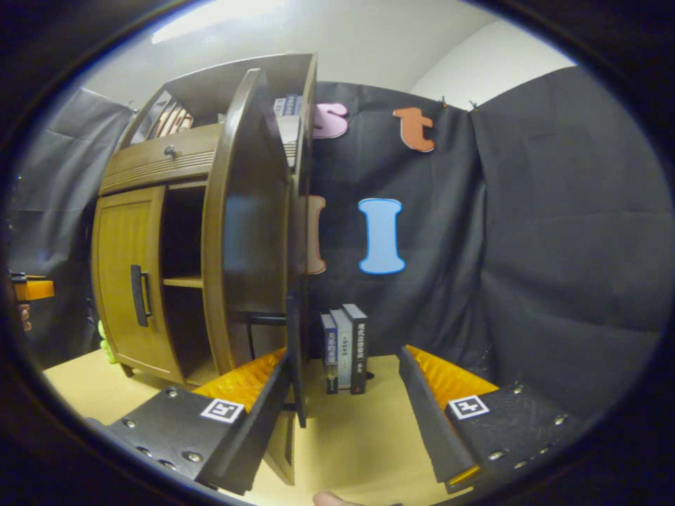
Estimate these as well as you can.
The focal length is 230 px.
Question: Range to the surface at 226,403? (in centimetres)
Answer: 6.6

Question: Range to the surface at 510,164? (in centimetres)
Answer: 62.7

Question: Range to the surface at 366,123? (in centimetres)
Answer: 64.0

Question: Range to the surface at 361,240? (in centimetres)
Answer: 58.6

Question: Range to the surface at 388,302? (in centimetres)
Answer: 60.2

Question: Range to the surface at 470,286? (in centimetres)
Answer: 69.7

